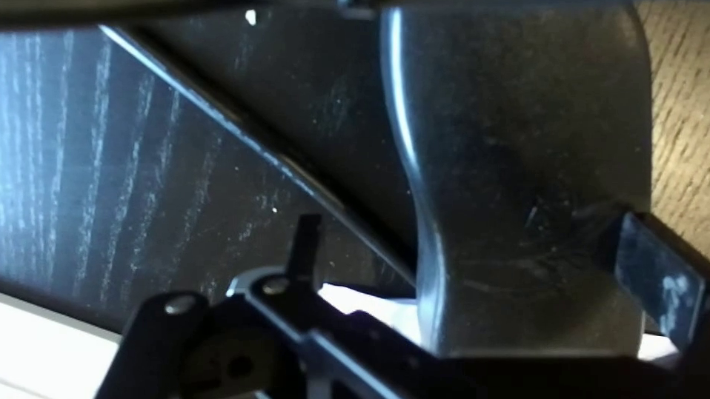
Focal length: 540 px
Of the surface at x=9, y=299 and the surface at x=433, y=385, the one farther from the camera is the surface at x=9, y=299.
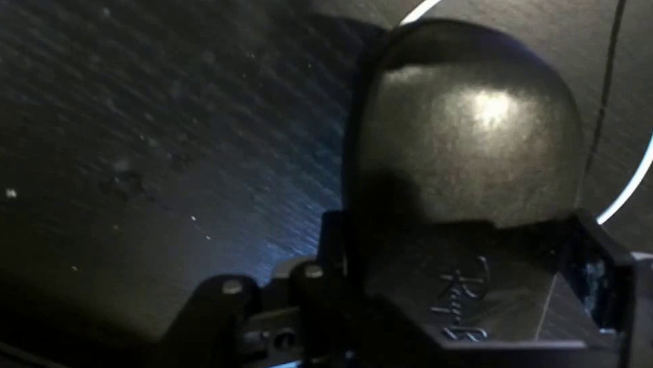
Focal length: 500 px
Of the surface at x=8, y=50 and the surface at x=466, y=286, the one farther from the camera is the surface at x=8, y=50.
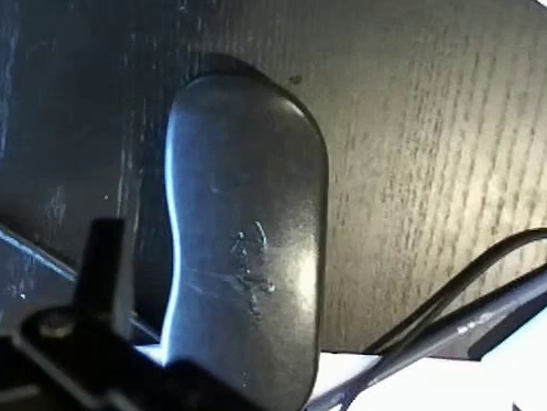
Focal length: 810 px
Of the surface at x=14, y=410 and the surface at x=249, y=328, the one farther from the camera is the surface at x=249, y=328.
